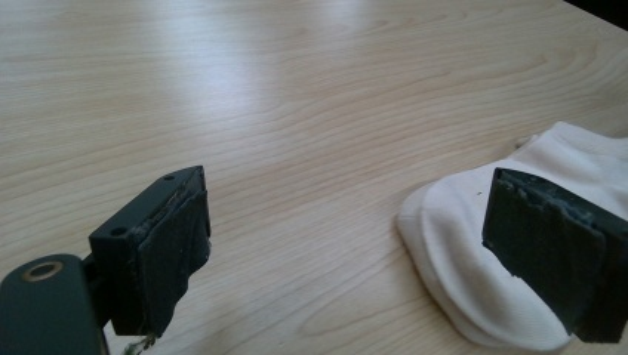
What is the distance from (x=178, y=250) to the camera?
7.8cm

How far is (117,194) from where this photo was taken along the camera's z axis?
0.151 meters

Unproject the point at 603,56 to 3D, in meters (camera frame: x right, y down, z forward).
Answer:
(0.318, -0.133, 0.351)

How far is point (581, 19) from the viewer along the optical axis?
42.3 centimetres

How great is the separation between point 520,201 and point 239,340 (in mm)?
104

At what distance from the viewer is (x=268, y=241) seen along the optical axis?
0.147m

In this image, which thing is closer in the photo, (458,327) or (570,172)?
(458,327)

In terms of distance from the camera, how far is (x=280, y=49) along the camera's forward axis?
0.844ft

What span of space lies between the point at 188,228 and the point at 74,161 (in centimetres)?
11.7

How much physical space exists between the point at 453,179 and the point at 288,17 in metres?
0.219

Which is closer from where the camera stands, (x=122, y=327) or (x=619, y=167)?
(x=122, y=327)

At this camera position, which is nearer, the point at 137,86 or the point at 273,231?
the point at 273,231

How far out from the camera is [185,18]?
26.7cm

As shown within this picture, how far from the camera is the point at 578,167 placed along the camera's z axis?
186 mm

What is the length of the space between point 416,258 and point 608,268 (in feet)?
0.297

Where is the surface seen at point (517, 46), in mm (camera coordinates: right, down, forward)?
(212, -137, 333)

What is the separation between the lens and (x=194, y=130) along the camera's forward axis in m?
0.185

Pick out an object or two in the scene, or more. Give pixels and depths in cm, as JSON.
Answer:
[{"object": "sock", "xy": [467, 244], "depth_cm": 13.9}]
